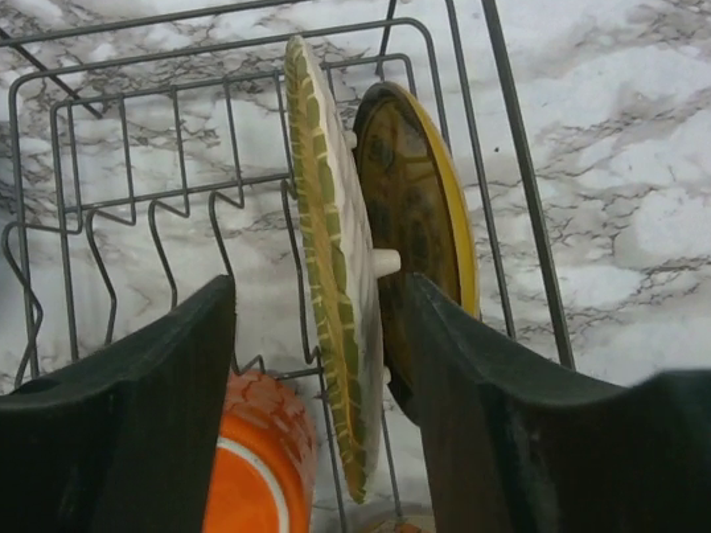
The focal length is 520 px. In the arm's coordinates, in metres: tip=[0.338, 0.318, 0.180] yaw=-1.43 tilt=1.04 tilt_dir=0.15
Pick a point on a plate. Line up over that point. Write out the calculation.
Plate: at (344, 267)
Spot straight below the gripper: (319, 287)
Error right in the image ~ 0.007 m
Error up in the image ~ 0.003 m
Image right, in the arm's axes = (cos(yaw), sin(yaw)) = (cos(-1.43), sin(-1.43)) = (0.140, -0.990)
Image up, in the arm's axes = (-sin(yaw), cos(yaw)) = (0.990, 0.140)
Move = error right * image right + error up * image up = 0.007 * (0.140, -0.990) + 0.003 * (0.990, 0.140) = (0.004, -0.007) m
Target = tip + move = (0.338, 0.318) + (0.004, -0.007) = (0.342, 0.311) m
Distance to move = sqrt(0.004**2 + (-0.007)**2) = 0.008 m
Lined up before the move (within 0.02 m)? 0.008 < 0.02, so yes
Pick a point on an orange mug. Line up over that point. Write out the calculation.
Orange mug: at (264, 463)
Spot straight below the gripper: (319, 287)
Error right in the image ~ -0.023 m
Error up in the image ~ -0.063 m
Image right, in the arm's axes = (cos(yaw), sin(yaw)) = (cos(-1.43), sin(-1.43)) = (0.140, -0.990)
Image up, in the arm's axes = (-sin(yaw), cos(yaw)) = (0.990, 0.140)
Move = error right * image right + error up * image up = -0.023 * (0.140, -0.990) + (-0.063) * (0.990, 0.140) = (-0.066, 0.014) m
Target = tip + move = (0.338, 0.318) + (-0.066, 0.014) = (0.272, 0.332) m
Distance to move = sqrt((-0.066)**2 + 0.014**2) = 0.067 m
Lined up before the move (within 0.02 m)? 0.067 >= 0.02, so no
